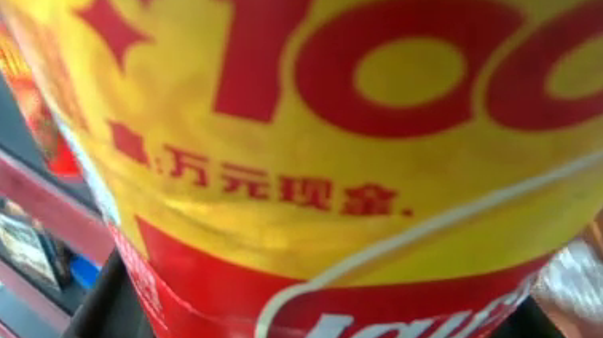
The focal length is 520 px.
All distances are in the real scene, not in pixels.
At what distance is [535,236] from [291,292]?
25 millimetres

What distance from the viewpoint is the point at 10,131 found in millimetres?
498

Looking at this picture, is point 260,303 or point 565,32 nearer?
point 565,32

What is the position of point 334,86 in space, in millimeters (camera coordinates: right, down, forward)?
(2, -6, 39)

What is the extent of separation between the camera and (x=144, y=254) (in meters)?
0.06

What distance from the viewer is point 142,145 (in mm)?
45

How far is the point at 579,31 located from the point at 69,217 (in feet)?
1.54

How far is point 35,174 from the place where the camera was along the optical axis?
45.7 cm

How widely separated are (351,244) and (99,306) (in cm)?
5.8

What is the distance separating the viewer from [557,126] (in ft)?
0.14

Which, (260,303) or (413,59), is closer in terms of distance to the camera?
(413,59)

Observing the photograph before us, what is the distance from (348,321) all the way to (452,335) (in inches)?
0.60

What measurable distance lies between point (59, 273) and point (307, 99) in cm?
84.7

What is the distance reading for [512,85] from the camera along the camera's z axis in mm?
40

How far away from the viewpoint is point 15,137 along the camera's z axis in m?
0.49

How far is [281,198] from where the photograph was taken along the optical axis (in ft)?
0.15

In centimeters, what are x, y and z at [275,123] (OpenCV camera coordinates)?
(-0.2, -0.4, 4.1)

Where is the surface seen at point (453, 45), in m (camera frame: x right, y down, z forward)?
(0.010, -0.008, 0.037)

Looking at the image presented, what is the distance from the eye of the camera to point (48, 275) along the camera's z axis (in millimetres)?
782
